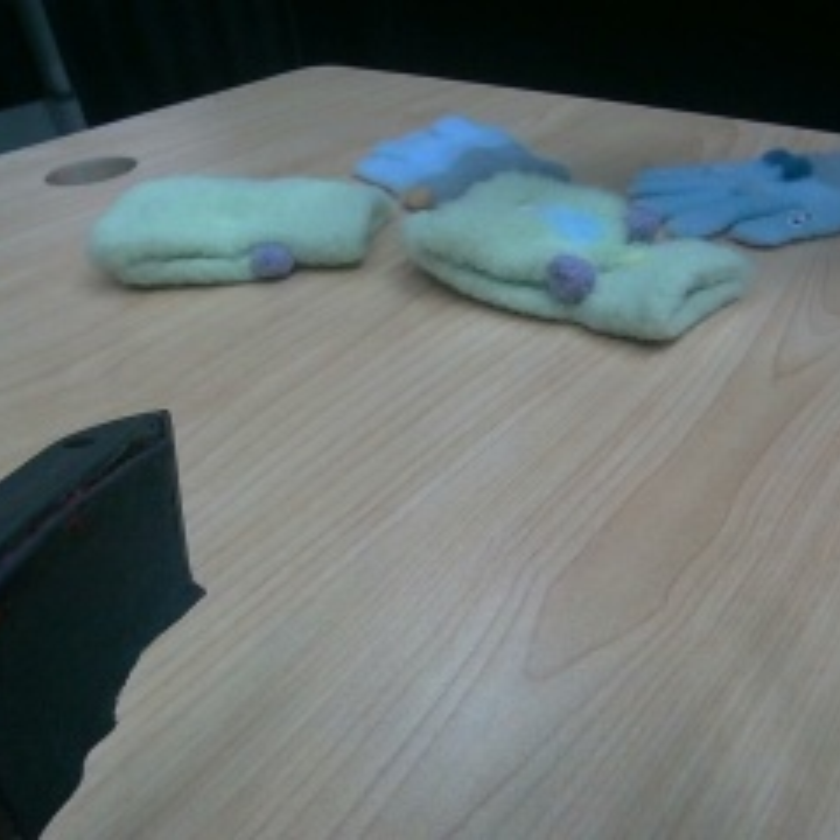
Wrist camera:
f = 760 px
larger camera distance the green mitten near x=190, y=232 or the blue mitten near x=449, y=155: blue mitten
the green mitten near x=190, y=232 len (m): 0.107
